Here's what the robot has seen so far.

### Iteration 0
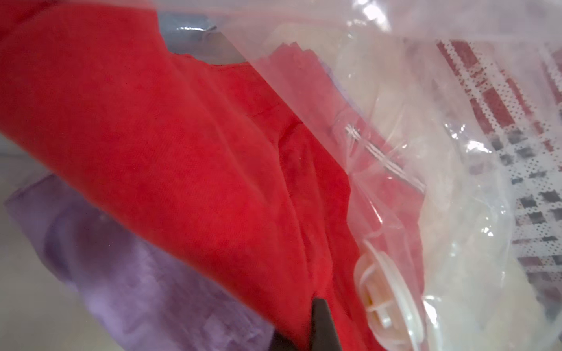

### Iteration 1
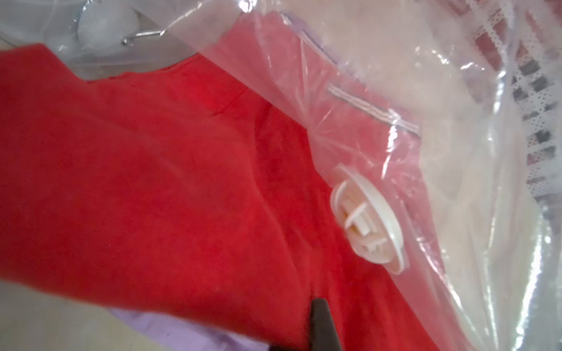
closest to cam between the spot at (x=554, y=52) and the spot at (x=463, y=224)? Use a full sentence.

Between the spot at (x=554, y=52) and the spot at (x=463, y=224), the one closer to the camera is the spot at (x=463, y=224).

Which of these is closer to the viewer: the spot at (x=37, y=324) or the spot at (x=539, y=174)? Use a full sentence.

Of the spot at (x=539, y=174) and the spot at (x=37, y=324), the one nearer the lens is the spot at (x=37, y=324).

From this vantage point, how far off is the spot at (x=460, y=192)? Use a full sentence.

The spot at (x=460, y=192) has a depth from the camera of 35.6 cm.

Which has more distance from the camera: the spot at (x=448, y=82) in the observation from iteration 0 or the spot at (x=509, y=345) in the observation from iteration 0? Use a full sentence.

Comparing the spot at (x=509, y=345) in the observation from iteration 0 with the spot at (x=448, y=82) in the observation from iteration 0, the object at greater depth is the spot at (x=448, y=82) in the observation from iteration 0.

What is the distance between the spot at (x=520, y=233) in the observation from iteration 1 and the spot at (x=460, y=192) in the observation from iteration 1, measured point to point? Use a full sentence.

The 3D distance between the spot at (x=520, y=233) in the observation from iteration 1 and the spot at (x=460, y=192) in the observation from iteration 1 comes to 14.9 cm.

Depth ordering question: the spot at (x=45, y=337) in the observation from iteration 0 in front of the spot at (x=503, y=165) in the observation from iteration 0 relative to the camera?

yes

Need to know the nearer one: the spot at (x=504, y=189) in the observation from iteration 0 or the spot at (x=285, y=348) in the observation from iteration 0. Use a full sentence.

Looking at the spot at (x=504, y=189) in the observation from iteration 0 and the spot at (x=285, y=348) in the observation from iteration 0, what sits nearer the lens is the spot at (x=285, y=348) in the observation from iteration 0.

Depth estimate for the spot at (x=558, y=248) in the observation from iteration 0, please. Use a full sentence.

The range from the camera to the spot at (x=558, y=248) in the observation from iteration 0 is 42.8 cm.

